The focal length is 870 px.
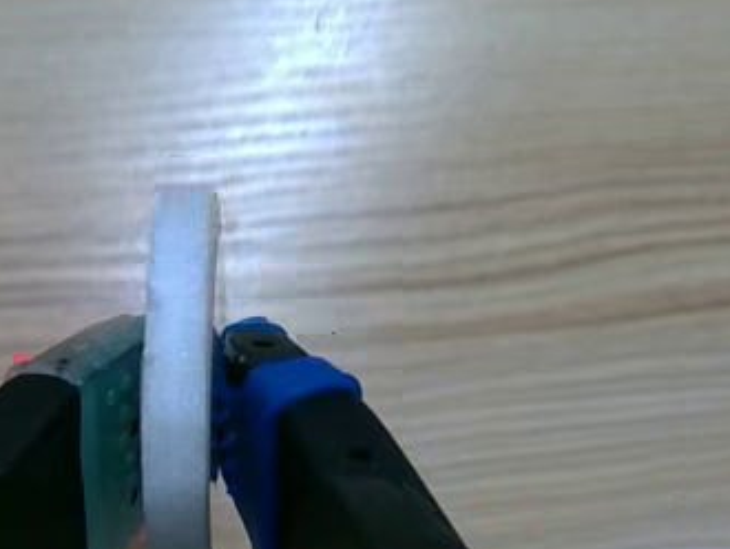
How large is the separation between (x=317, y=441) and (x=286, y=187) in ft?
0.381

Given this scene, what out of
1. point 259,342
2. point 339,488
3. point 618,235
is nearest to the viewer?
point 339,488

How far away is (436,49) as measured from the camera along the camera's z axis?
222 mm

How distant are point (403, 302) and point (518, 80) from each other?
6.6cm

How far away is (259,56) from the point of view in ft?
0.695

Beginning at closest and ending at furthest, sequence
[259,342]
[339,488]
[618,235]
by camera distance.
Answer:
1. [339,488]
2. [259,342]
3. [618,235]

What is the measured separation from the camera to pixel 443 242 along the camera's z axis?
207 mm

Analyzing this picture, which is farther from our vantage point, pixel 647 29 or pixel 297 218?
pixel 647 29

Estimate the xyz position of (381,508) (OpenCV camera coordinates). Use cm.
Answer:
(0.2, 2.2, 8.2)

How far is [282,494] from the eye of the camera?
10.3 centimetres

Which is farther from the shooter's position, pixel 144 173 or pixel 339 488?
pixel 144 173

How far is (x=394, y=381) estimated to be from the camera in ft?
0.639

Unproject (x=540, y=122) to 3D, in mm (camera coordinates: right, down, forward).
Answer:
(43, -37, 222)

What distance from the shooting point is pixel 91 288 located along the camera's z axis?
0.187 meters

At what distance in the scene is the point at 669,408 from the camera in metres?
0.207

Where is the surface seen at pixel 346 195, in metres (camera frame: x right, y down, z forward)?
(-0.005, -0.018, 0.206)

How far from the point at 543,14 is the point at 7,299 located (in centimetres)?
15.1

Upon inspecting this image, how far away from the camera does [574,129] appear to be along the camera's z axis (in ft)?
0.733

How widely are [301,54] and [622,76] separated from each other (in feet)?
0.271

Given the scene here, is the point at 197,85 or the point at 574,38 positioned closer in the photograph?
the point at 197,85

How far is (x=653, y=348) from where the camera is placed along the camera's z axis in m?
0.210

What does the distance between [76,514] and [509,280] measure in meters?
0.129
